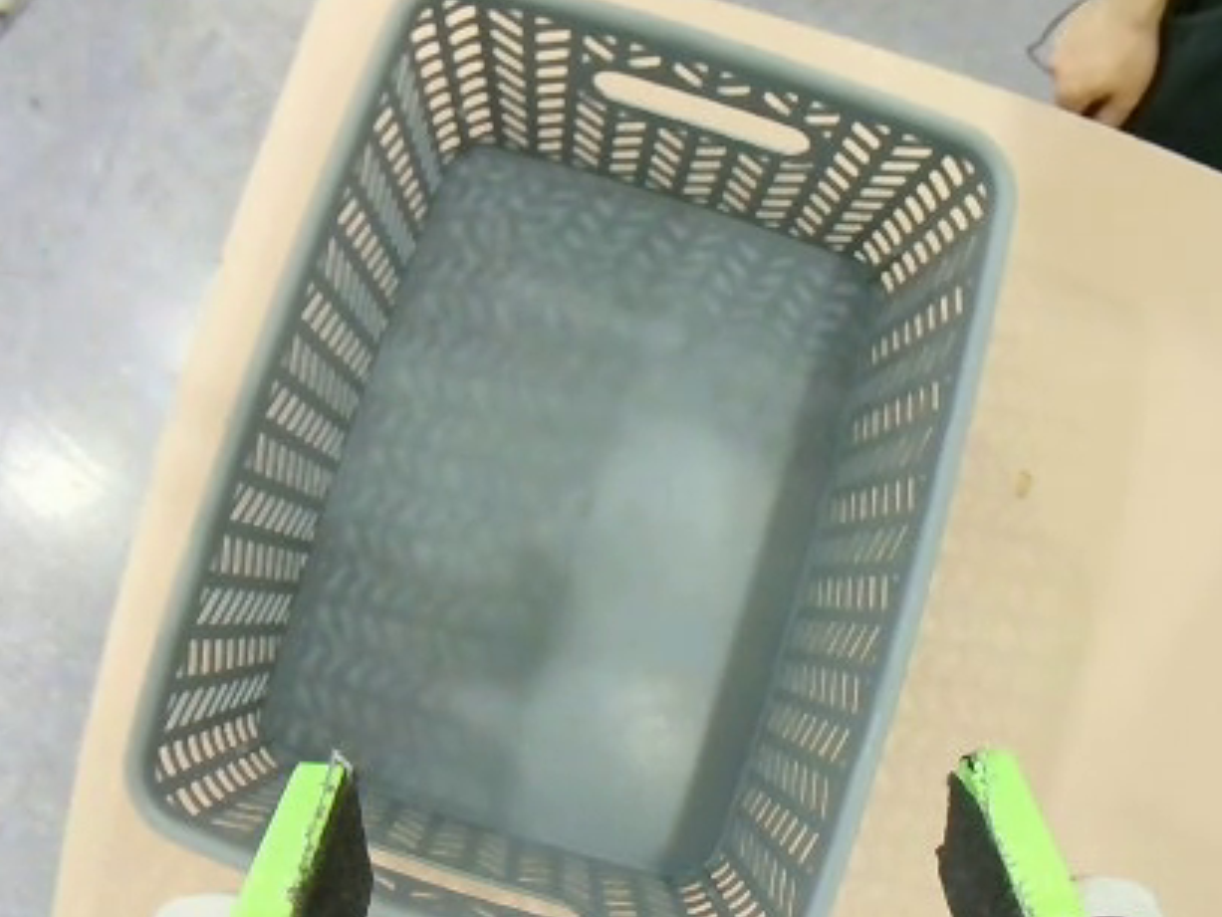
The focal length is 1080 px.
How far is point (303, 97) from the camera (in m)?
0.47
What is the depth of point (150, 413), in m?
1.30
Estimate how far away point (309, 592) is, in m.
0.44
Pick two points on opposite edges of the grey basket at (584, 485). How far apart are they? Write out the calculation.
True span ≈ 22.5 cm
Edge pixels: (251, 385), (920, 596)
Span in pixels = √((920 − 251)² + (596 − 385)²) = 701 px
